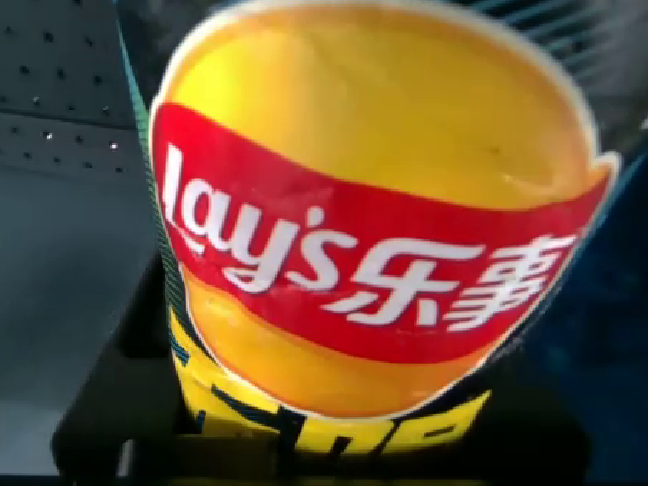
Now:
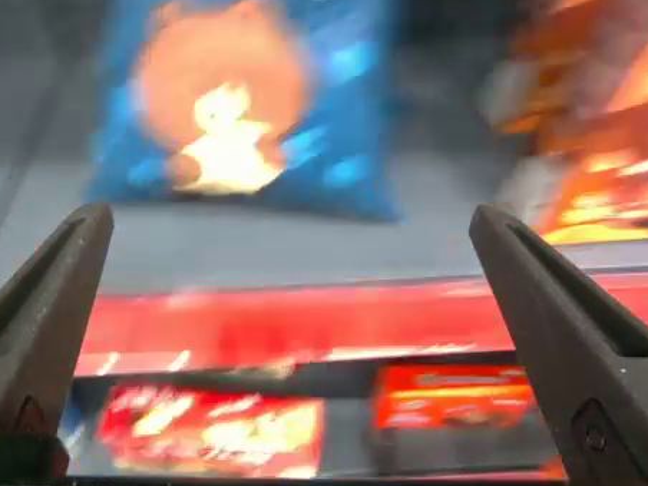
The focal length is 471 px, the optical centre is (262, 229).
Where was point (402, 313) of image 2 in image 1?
out of view
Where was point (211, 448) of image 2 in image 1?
out of view
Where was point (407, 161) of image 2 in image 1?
out of view
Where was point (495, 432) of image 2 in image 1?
out of view
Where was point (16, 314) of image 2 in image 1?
on the gripper
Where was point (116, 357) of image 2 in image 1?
out of view
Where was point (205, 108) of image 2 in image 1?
out of view
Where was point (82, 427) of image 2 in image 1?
out of view
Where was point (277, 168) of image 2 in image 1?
out of view
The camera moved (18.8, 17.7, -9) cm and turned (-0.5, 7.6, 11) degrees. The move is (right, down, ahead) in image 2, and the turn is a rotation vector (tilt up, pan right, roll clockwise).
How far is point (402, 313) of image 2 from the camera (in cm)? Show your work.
In image 1: out of view, so can't triangulate
Depth: about 27.8 cm
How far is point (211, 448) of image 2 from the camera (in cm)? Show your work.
In image 1: out of view, so can't triangulate
Depth: about 51.4 cm
